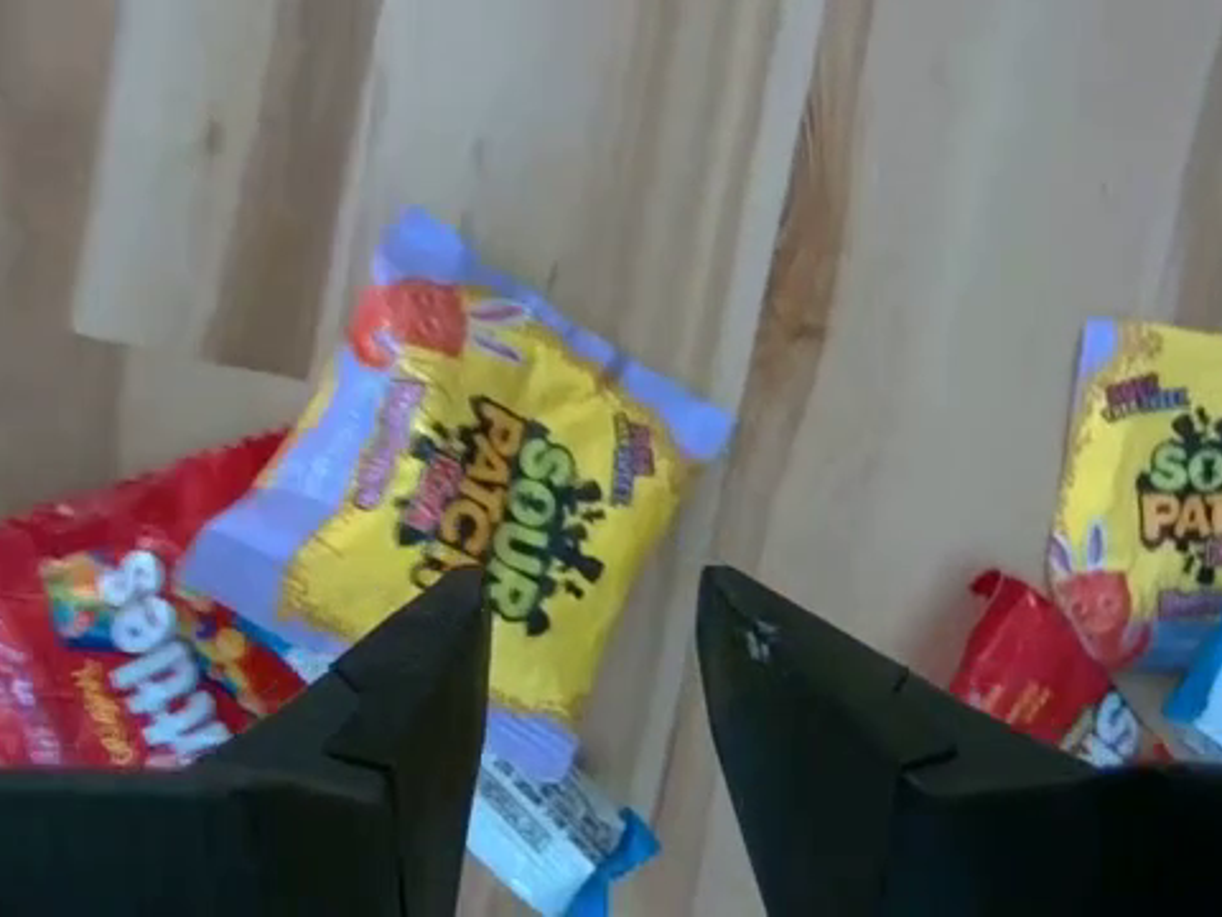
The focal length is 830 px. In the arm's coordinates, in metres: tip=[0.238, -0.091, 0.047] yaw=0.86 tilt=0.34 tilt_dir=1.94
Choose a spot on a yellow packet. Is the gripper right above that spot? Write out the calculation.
Yellow packet: at (1192, 533)
Going straight down, the gripper lands at: (549, 561)
Gap right in the image: about 0.154 m
Gap up in the image: about -0.002 m
Image right, in the arm's axes = (cos(yaw), sin(yaw)) = (cos(0.86), sin(0.86)) = (0.652, 0.758)
Image up, in the arm's axes = (-sin(yaw), cos(yaw)) = (-0.758, 0.652)
Move = gap right * image right + gap up * image up = 0.154 * (0.652, 0.758) + (-0.002) * (-0.758, 0.652) = (0.102, 0.115) m
Goal = tip + move = (0.238, -0.091) + (0.102, 0.115) = (0.340, 0.024) m
Length of the move = sqrt(0.102^2 + 0.115^2) = 0.154 m
Lined up (within 0.02 m)? 0.154 >= 0.02, so no
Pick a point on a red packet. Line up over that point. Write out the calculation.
Red packet: at (110, 671)
Going straight down, the gripper lands at: (549, 561)
Gap right in the image: about -0.079 m
Gap up in the image: about -0.020 m
Image right, in the arm's axes = (cos(yaw), sin(yaw)) = (cos(0.86), sin(0.86)) = (0.652, 0.758)
Image up, in the arm's axes = (-sin(yaw), cos(yaw)) = (-0.758, 0.652)
Move = gap right * image right + gap up * image up = -0.079 * (0.652, 0.758) + (-0.020) * (-0.758, 0.652) = (-0.036, -0.073) m
Goal = tip + move = (0.238, -0.091) + (-0.036, -0.073) = (0.202, -0.164) m
Length of the move = sqrt((-0.036)^2 + (-0.073)^2) = 0.081 m
Lined up before the move (within 0.02 m)? 0.081 >= 0.02, so no
